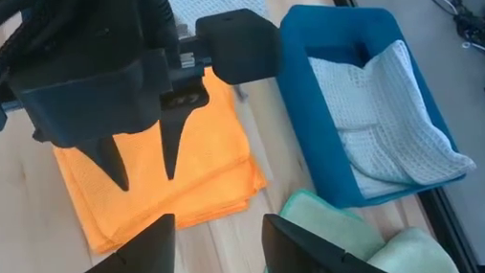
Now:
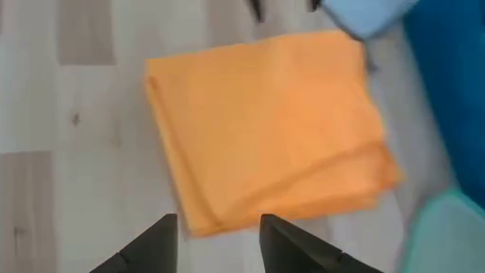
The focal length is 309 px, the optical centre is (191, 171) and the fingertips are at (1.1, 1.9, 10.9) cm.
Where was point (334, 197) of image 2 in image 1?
[211, 206]
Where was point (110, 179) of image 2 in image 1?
[18, 214]
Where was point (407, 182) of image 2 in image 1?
[274, 183]
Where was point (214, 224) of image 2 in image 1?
[108, 242]
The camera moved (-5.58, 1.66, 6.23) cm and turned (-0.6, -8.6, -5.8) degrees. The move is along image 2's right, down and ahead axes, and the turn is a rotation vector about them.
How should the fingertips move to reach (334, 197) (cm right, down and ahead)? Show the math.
Match in image 1: (211, 206)
Lens distortion: small
Without the rotation = (211, 206) rotated by (0.6, 8.6, 5.8) degrees = (255, 208)
Parallax in x = 255 − 334 = -79 px
Pixels from centre = 255 − 191 = 64 px
Depth = (focal length × move right − pixels from centre × move ahead) / parallax = (309 × (-5.58) − 64 × 6.23) / (-79) = (-1724.22 − 398.72) / (-79) = -2122.94 / (-79) = 26.9 cm
Right of the camera = (x − centre x) × depth / focal length = (334 − 191) × 26.9 / 309 = 12.4 cm
Down from the camera = (y − centre y) × depth / focal length = (197 − 171) × 26.9 / 309 = 2.3 cm
Offset = (right, down, depth) − fingertips = (12.4, 2.3, 26.9) − (1.1, 1.9, 10.9) = (11.3, 0.4, 16.0) cm
Between the fingers? no
